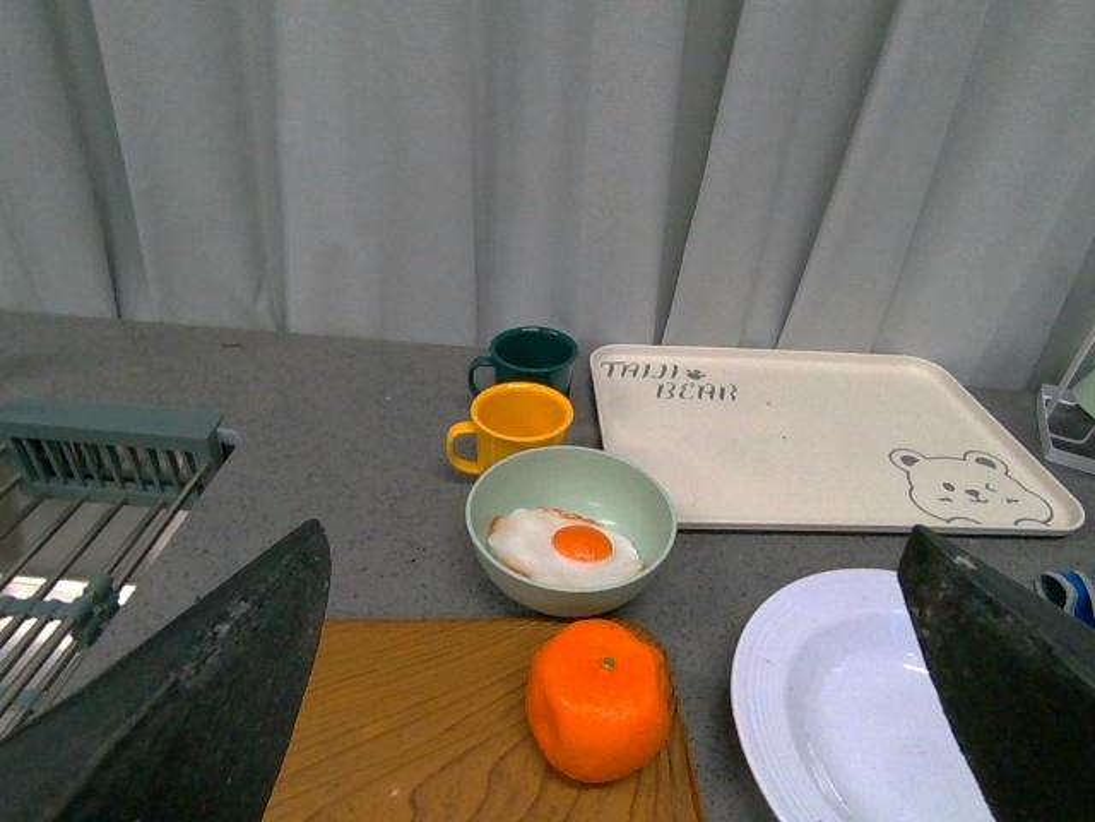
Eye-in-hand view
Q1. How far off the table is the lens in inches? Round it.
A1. 14in

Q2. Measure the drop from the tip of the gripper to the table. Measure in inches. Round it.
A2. 11in

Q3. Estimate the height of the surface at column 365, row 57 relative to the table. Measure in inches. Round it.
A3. 11in

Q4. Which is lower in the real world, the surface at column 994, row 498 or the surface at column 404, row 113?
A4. the surface at column 994, row 498

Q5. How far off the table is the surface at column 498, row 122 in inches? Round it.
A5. 9in

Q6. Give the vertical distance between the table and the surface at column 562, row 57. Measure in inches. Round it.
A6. 11in

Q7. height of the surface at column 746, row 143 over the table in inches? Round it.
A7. 9in

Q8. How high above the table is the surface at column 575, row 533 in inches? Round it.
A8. 1in

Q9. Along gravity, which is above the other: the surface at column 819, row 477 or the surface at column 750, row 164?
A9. the surface at column 750, row 164

